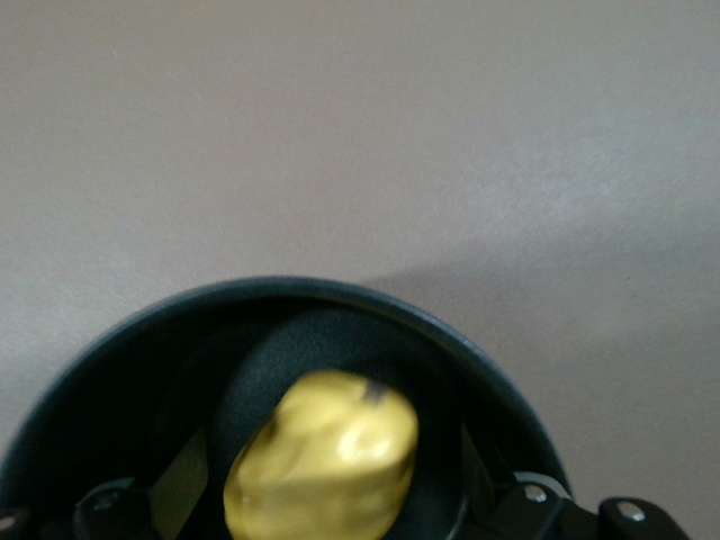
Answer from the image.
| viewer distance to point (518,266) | 20.9 cm |
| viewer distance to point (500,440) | 15.2 cm |
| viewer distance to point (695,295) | 20.8 cm |
